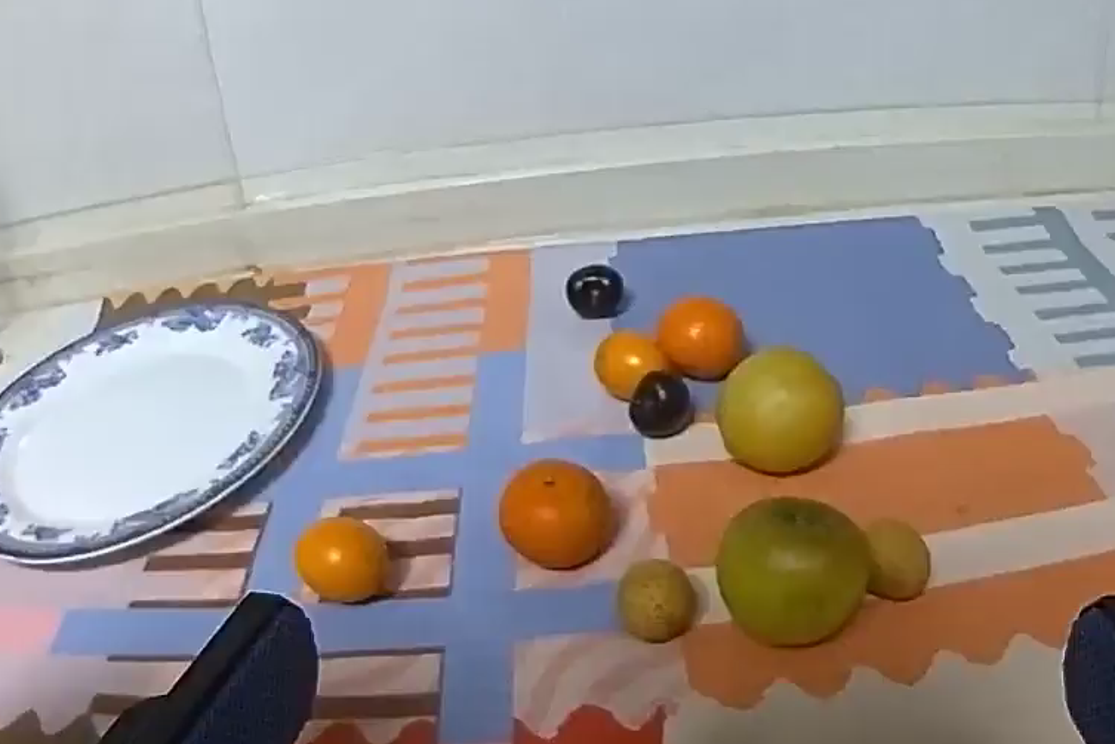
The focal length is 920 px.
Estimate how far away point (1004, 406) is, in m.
0.396
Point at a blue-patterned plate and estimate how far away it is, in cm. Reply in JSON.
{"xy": [154, 415], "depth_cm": 41.6}
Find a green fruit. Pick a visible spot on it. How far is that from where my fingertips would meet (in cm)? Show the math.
Where the fingertips would meet: at (698, 580), depth ≈ 12.9 cm
Green fruit: at (795, 562), depth ≈ 27.4 cm
Forward = object depth - fingertip depth = 27.4 - 12.9 = 14.5 cm
Right of the fingertips ≈ 3.1 cm
Down from the fingertips ≈ 3.6 cm
Straight-line distance = √(forward² + right² + down²) = √(14.5² + 3.1² + 3.6²) = 15.3 cm
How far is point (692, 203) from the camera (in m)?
0.569
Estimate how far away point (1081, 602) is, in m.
0.296
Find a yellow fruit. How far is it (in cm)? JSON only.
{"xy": [656, 595], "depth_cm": 29.0}
